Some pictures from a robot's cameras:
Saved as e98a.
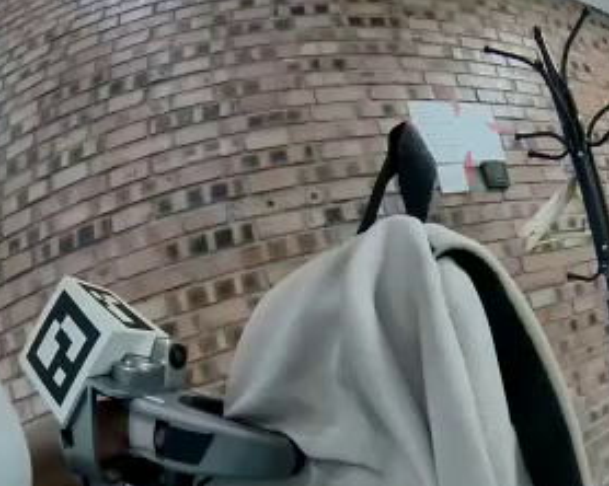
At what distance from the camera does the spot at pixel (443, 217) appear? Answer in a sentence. The camera is 930 mm from the spot at pixel (443, 217).
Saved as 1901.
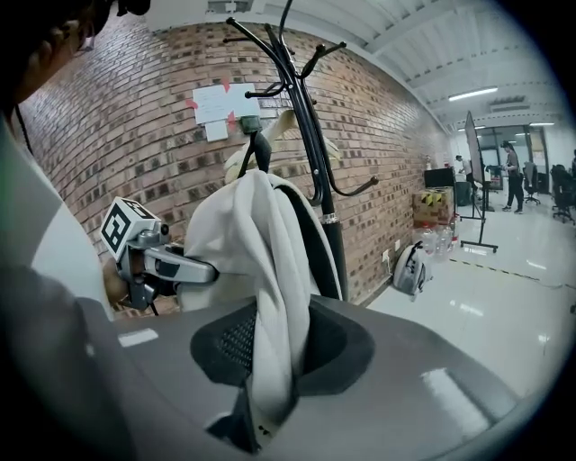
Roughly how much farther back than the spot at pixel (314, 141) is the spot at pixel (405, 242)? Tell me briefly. Close to 909 mm.
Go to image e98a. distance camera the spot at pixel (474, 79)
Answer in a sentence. It's about 1073 mm away.
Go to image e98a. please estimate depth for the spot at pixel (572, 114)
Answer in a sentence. The depth is 655 mm.
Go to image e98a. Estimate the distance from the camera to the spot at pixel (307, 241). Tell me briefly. Somewhere near 911 mm.
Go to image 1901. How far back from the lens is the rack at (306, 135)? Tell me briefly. 289 mm.
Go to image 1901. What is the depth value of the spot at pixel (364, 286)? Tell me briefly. 979 mm or so.
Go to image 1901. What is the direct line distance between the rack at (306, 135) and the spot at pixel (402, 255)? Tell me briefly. Close to 1326 mm.
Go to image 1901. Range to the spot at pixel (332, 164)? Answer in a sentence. I'd estimate 709 mm.
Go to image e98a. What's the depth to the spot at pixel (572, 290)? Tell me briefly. About 867 mm.
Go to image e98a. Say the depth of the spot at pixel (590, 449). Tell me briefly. Around 701 mm.
